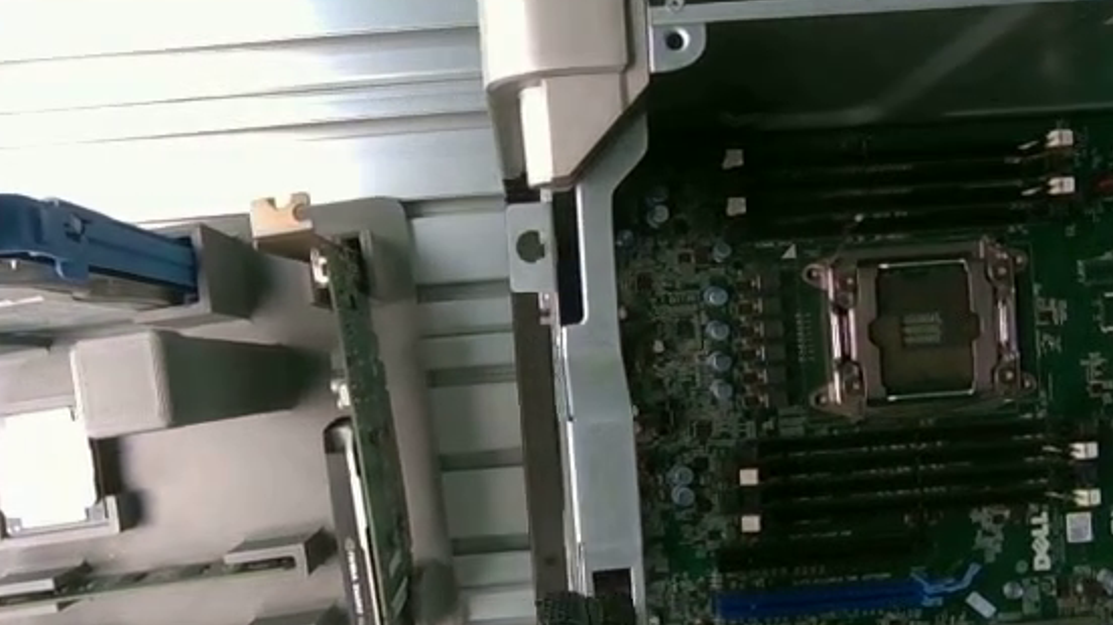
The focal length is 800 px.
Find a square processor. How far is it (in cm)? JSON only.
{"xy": [922, 321], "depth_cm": 35.1}
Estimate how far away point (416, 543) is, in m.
0.365
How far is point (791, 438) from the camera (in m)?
0.352
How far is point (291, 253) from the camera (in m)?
0.281
